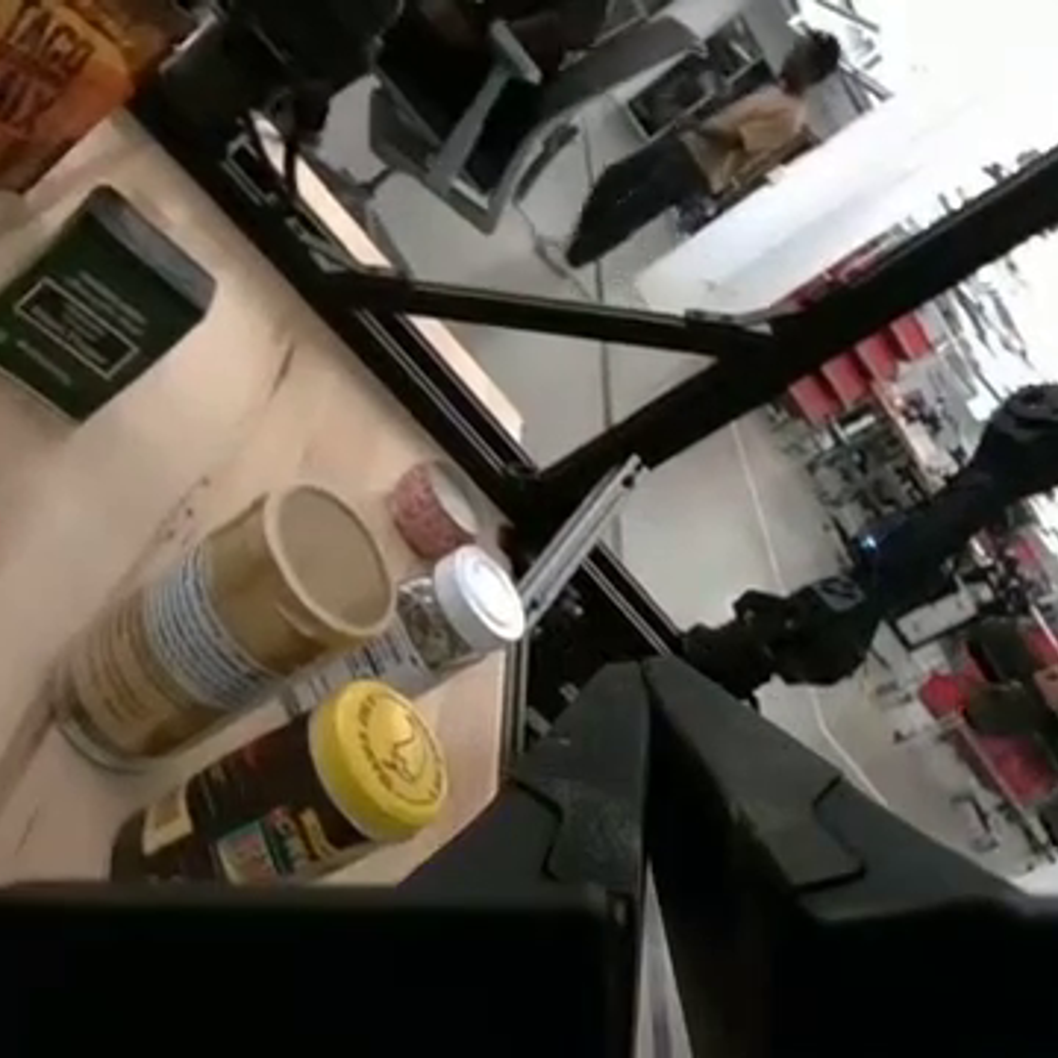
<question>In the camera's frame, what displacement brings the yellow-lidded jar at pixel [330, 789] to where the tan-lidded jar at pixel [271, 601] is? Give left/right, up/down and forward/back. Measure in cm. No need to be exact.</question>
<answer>left: 2, up: 5, forward: 1</answer>
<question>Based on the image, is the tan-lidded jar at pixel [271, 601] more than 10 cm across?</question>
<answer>no</answer>
